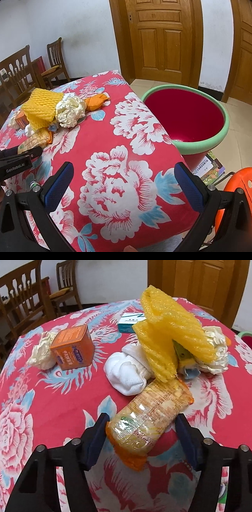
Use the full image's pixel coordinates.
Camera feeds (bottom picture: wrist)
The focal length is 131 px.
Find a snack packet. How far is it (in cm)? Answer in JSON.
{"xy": [146, 417], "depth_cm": 10.6}
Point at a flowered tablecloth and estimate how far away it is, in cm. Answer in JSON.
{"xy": [47, 404], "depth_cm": 13.4}
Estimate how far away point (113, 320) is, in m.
0.254
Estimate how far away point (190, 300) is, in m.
1.257
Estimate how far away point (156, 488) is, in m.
0.086
